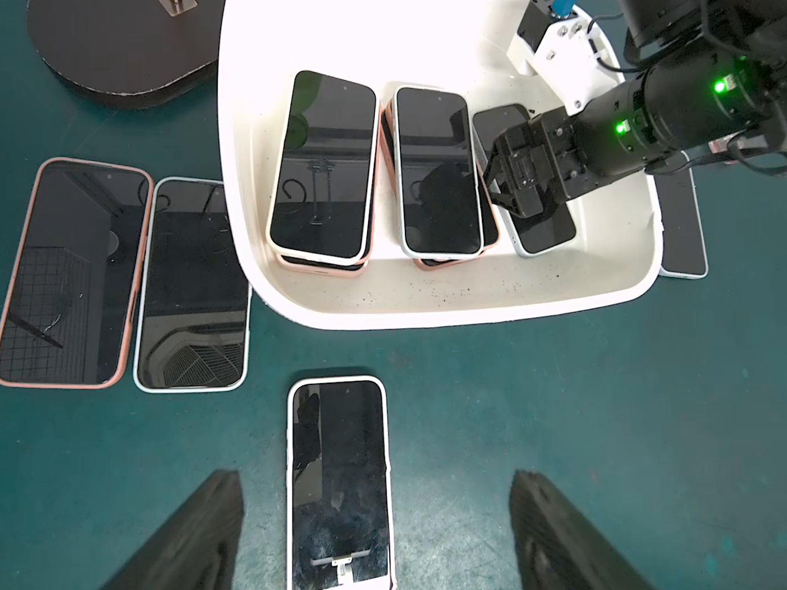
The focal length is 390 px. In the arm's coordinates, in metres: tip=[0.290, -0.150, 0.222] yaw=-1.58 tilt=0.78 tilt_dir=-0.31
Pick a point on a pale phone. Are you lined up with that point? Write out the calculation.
Pale phone: at (193, 285)
Going straight down, the gripper lands at: (299, 424)
Error right in the image ≈ -0.083 m
Error up in the image ≈ 0.094 m
Image right, in the arm's axes = (cos(yaw), sin(yaw)) = (cos(-1.58), sin(-1.58)) = (-0.009, -1.000)
Image up, in the arm's axes = (-sin(yaw), cos(yaw)) = (1.000, -0.009)
Move = error right × image right + error up × image up = -0.083 × (-0.009, -1.000) + 0.094 × (1.000, -0.009) = (0.095, 0.082) m
New position = tip + move = (0.290, -0.150) + (0.095, 0.082) = (0.385, -0.068) m
Length of the move = √(0.095² + 0.082²) = 0.125 m
Lined up (within 0.02 m)? 0.125 ≥ 0.02, so no
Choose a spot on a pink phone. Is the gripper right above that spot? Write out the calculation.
Pink phone: at (72, 273)
Going straight down, the gripper lands at: (299, 424)
Error right in the image ≈ -0.162 m
Error up in the image ≈ 0.098 m
Image right, in the arm's axes = (cos(yaw), sin(yaw)) = (cos(-1.58), sin(-1.58)) = (-0.009, -1.000)
Image up, in the arm's axes = (-sin(yaw), cos(yaw)) = (1.000, -0.009)
Move = error right × image right + error up × image up = -0.162 × (-0.009, -1.000) + 0.098 × (1.000, -0.009) = (0.099, 0.161) m
New position = tip + move = (0.290, -0.150) + (0.099, 0.161) = (0.389, 0.011) m
Length of the move = √(0.099² + 0.161²) = 0.189 m
Lined up (within 0.02 m)? 0.189 ≥ 0.02, so no
